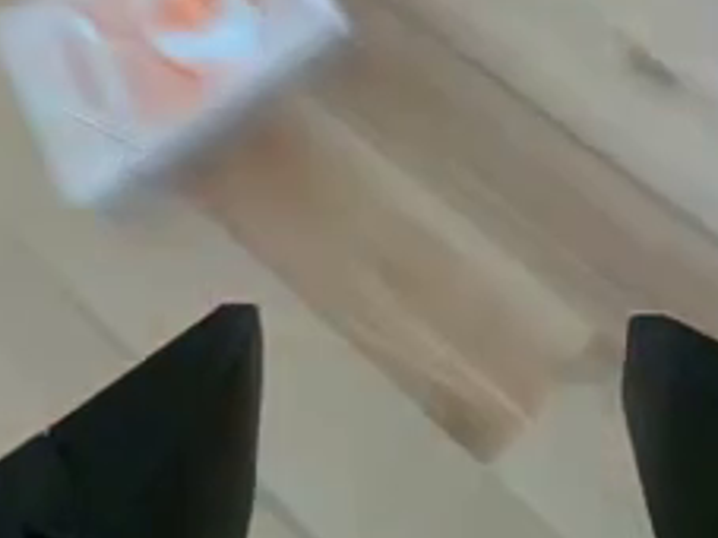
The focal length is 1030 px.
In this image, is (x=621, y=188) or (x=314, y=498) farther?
(x=314, y=498)

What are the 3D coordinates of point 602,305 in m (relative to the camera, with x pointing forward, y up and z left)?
(0.252, -0.008, -0.059)

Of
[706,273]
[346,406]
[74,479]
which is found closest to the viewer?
[74,479]

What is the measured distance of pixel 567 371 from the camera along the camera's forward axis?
0.254m

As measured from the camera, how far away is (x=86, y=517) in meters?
0.064

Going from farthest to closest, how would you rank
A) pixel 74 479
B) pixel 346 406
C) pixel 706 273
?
1. pixel 346 406
2. pixel 706 273
3. pixel 74 479

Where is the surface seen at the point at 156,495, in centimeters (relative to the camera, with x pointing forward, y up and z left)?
(6.9, -1.5, 1.3)

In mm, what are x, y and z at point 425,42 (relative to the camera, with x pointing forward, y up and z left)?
(271, 61, -18)

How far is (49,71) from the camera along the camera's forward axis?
0.288 meters

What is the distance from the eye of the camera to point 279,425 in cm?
27.8

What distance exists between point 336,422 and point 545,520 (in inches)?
2.28

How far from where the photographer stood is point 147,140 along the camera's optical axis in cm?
27.6

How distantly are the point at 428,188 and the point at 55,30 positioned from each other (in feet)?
0.384

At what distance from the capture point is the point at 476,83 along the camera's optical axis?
266 mm

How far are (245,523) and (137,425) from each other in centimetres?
2.6

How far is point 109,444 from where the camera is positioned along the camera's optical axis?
74 millimetres

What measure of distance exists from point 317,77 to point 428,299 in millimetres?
69

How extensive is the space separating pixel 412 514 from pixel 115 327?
100 mm

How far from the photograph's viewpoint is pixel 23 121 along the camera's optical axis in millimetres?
312

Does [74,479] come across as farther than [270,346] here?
No

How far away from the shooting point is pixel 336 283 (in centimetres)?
27.5

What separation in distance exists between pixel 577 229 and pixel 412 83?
0.059 metres

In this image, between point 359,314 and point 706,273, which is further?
point 359,314
